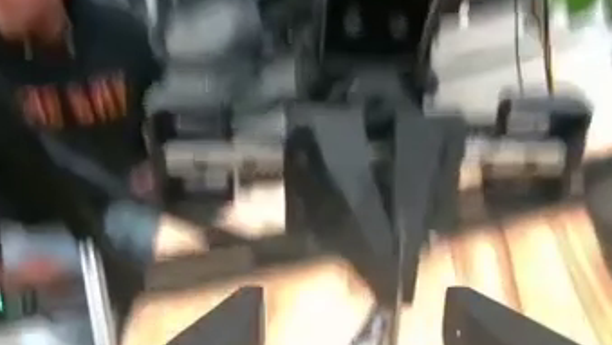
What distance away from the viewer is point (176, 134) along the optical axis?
0.812 ft

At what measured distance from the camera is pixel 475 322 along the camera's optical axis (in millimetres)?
89

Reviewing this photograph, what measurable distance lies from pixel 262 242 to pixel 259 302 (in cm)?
65.9

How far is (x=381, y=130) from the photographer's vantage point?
245 millimetres

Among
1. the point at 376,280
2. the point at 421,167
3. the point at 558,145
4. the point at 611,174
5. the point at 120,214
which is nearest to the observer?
the point at 376,280

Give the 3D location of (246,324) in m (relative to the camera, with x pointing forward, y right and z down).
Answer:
(0.084, -0.009, 0.022)

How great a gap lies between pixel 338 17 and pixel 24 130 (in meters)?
0.521

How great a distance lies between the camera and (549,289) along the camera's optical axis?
1.973 feet

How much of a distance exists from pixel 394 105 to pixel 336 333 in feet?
1.481

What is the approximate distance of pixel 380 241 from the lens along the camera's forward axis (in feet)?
0.648

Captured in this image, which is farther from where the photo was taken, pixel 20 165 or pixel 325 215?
pixel 20 165

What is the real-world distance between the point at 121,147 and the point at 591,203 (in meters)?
0.685

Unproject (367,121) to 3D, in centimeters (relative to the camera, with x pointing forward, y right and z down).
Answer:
(24.4, 2.5, -2.1)

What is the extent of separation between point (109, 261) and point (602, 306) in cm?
58.1

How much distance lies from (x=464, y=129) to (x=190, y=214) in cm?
12.3

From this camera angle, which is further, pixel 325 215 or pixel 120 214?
pixel 120 214

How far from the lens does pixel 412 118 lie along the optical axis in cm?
22.9

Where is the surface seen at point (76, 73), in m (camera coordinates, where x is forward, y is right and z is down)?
(0.887, -0.344, -0.148)

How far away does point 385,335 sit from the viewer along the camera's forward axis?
0.641 ft

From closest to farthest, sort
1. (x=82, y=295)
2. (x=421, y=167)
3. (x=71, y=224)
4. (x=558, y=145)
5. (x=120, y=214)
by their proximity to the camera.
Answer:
(x=421, y=167)
(x=558, y=145)
(x=71, y=224)
(x=120, y=214)
(x=82, y=295)

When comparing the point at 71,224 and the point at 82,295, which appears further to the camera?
the point at 82,295

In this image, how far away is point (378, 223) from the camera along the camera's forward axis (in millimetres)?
203

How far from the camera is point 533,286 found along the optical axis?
0.612m
